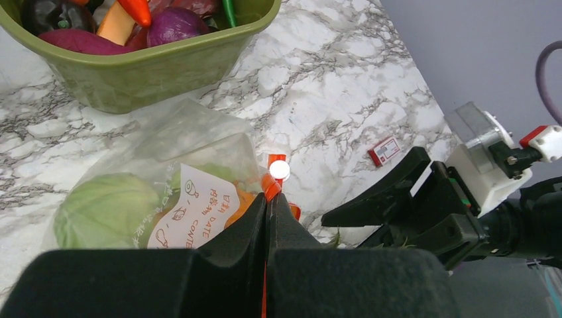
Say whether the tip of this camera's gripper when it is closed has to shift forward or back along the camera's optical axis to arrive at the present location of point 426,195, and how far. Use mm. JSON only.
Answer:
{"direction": "forward", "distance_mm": 112}

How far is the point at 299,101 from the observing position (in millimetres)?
523

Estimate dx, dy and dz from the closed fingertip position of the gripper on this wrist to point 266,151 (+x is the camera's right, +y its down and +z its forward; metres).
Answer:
(-0.021, -0.037, 0.321)

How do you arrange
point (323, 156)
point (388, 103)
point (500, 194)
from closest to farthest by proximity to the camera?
point (500, 194)
point (323, 156)
point (388, 103)

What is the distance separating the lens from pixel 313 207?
1.579ft

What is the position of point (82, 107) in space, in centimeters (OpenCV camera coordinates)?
(-26.6, -7.3, 37.6)

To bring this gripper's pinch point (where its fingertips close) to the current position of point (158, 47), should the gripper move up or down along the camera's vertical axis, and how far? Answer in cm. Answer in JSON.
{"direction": "up", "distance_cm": 12.4}

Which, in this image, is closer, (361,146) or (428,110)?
(361,146)

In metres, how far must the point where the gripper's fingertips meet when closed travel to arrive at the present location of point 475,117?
0.164

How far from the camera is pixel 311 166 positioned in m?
0.501

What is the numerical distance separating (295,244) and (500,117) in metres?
0.754

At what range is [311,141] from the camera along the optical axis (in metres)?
0.512

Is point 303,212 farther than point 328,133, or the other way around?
point 328,133

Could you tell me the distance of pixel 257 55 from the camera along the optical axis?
0.510 metres

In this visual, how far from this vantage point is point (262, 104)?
19.27 inches

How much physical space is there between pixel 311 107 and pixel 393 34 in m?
0.338

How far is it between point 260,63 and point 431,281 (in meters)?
0.516

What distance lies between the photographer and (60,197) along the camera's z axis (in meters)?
0.342

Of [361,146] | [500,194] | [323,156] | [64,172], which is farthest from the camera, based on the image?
[361,146]

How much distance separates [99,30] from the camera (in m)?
0.320

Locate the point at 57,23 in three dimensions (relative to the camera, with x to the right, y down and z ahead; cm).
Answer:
(-22.4, -13.8, 28.2)

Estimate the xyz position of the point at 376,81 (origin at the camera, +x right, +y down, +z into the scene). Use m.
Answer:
(0.202, -0.176, 0.621)

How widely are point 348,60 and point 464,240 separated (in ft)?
1.588

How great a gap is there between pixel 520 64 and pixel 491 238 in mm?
515

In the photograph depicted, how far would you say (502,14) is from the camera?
56.3 centimetres

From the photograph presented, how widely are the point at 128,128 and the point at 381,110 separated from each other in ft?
1.556

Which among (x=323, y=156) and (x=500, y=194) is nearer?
(x=500, y=194)
